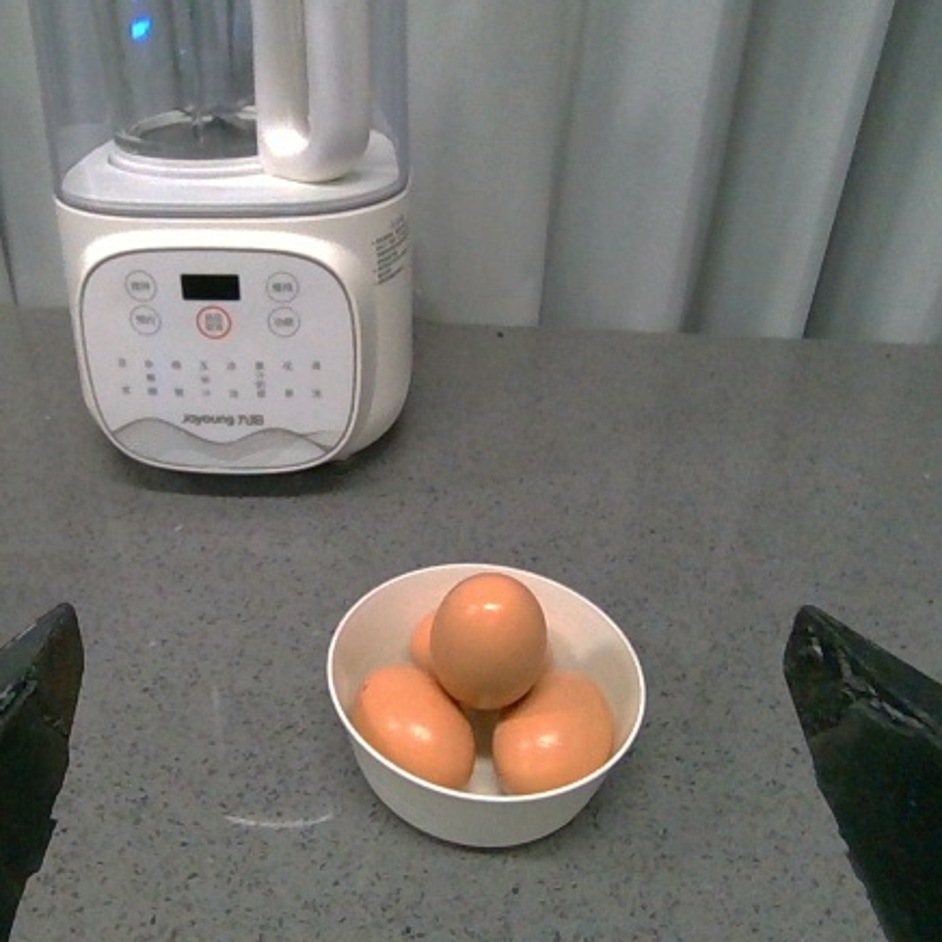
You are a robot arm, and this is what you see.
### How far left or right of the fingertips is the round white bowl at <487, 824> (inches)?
right by 1.6 inches

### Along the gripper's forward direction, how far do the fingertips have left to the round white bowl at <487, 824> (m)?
0.111 meters

